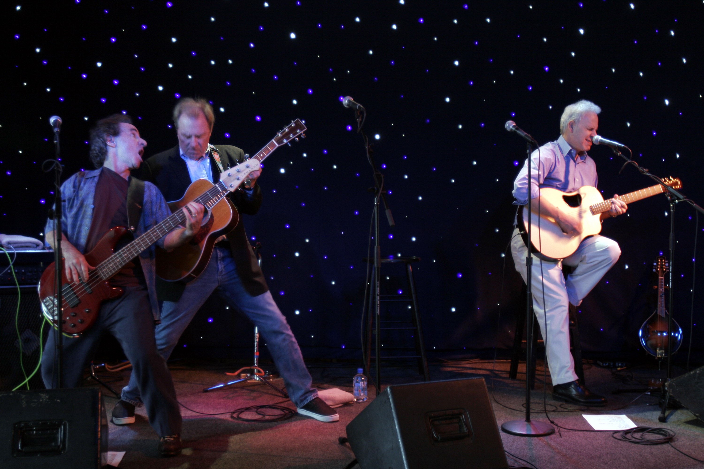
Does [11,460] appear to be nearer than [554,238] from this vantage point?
Yes

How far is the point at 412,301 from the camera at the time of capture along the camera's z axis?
159 inches

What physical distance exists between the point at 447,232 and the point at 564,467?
2.55 m

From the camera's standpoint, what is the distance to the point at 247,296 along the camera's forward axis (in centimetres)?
303

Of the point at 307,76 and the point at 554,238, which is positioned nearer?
the point at 554,238

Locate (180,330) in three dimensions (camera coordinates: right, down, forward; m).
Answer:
(-0.96, 0.53, 2.94)

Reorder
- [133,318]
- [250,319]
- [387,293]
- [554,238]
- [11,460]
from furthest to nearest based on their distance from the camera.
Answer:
[387,293] > [554,238] > [250,319] > [133,318] > [11,460]

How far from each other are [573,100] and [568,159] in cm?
115

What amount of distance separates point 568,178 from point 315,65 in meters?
2.32

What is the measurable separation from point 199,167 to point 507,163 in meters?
2.74

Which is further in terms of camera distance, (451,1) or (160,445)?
(451,1)

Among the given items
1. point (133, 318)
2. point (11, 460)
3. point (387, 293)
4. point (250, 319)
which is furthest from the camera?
point (387, 293)

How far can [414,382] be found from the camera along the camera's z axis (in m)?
3.95

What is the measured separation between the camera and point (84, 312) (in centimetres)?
237

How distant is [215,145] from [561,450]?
9.48 feet

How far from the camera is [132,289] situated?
8.14ft

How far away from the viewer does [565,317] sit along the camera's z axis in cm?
349

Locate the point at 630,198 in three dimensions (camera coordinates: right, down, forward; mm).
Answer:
(1997, -260, 3770)

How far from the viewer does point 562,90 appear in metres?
4.64

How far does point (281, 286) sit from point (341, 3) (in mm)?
2544

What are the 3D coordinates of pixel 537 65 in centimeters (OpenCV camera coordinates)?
(164, -149, 464)

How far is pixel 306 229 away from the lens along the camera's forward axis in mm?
4613

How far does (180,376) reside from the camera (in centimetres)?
412
